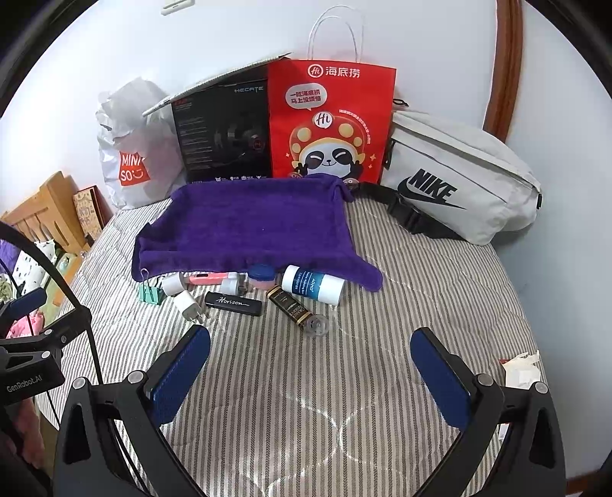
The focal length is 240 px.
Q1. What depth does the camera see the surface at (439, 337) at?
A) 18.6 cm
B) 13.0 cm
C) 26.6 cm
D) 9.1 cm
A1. C

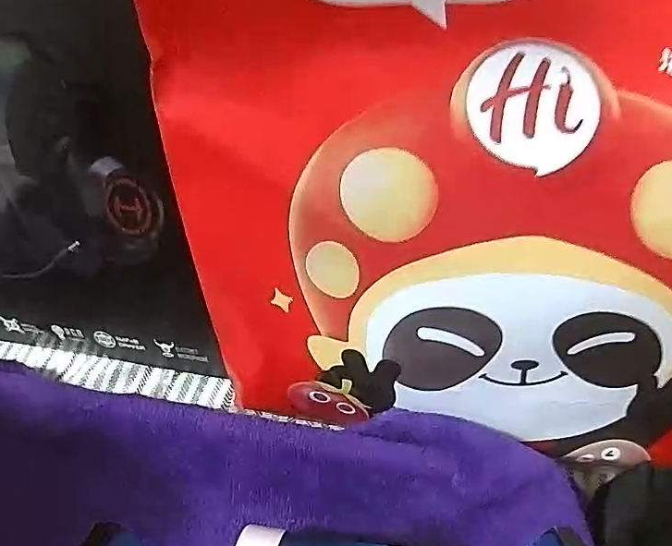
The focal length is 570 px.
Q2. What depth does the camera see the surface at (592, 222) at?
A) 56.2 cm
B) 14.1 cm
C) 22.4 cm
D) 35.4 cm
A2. B

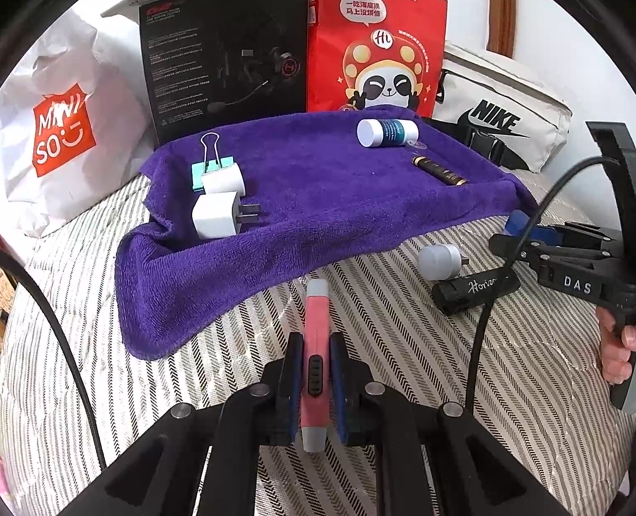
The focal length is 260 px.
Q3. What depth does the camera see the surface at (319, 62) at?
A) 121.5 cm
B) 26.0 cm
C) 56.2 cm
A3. B

